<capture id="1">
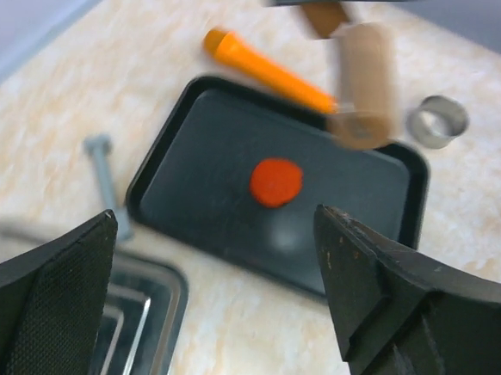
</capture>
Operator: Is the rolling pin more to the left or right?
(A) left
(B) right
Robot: (B) right
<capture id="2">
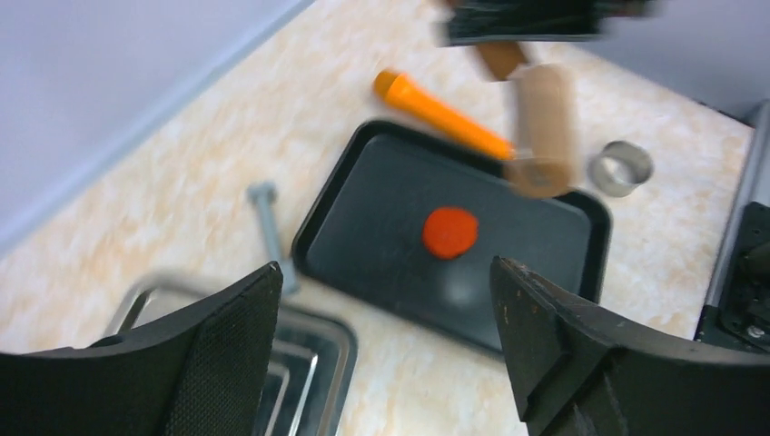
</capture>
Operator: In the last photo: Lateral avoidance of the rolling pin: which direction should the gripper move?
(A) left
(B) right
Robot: (A) left
